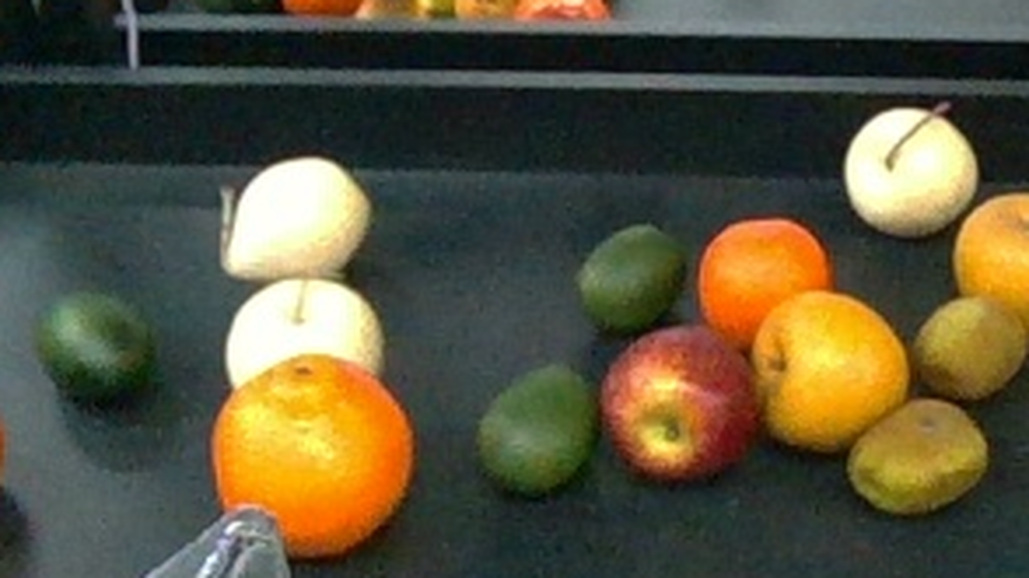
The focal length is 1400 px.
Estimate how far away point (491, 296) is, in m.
0.88
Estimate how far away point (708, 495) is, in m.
0.72
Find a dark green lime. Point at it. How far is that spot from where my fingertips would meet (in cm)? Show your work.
Where the fingertips would meet: at (834, 564), depth ≈ 10.0 cm
Dark green lime: at (99, 348), depth ≈ 76.8 cm
Forward = object depth − fingertip depth = 76.8 − 10.0 = 66.8 cm
Right of the fingertips ≈ -35.4 cm
Down from the fingertips ≈ 3.1 cm
Total distance = √(forward² + right² + down²) = √(66.8² + (-35.4)² + 3.1²) = 75.7 cm
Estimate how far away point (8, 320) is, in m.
0.86
